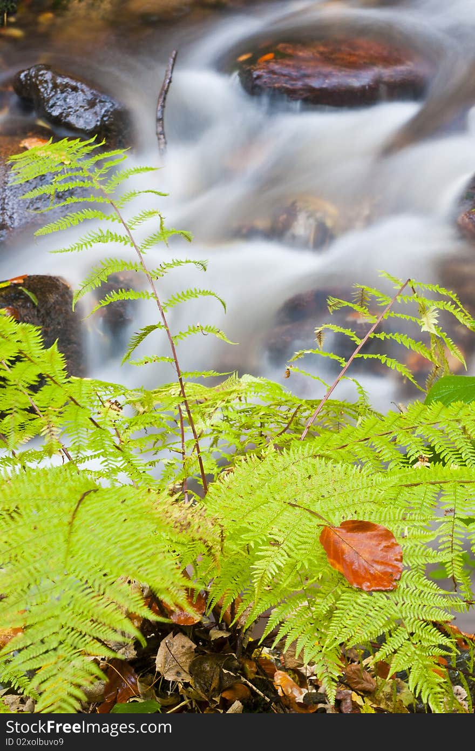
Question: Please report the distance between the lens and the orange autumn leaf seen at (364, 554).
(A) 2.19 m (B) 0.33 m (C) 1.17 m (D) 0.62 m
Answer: (D)

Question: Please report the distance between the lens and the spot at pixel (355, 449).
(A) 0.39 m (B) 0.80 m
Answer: (B)

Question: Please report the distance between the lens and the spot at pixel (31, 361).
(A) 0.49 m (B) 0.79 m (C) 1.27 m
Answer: (B)

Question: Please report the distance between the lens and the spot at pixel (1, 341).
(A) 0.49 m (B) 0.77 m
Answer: (B)

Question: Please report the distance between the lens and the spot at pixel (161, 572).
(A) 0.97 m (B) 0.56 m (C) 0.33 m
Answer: (B)

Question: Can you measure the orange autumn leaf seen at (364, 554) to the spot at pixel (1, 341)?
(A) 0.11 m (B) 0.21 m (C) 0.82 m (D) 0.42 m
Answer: (D)

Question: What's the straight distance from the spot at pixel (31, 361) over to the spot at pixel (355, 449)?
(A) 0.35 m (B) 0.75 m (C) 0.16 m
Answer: (A)

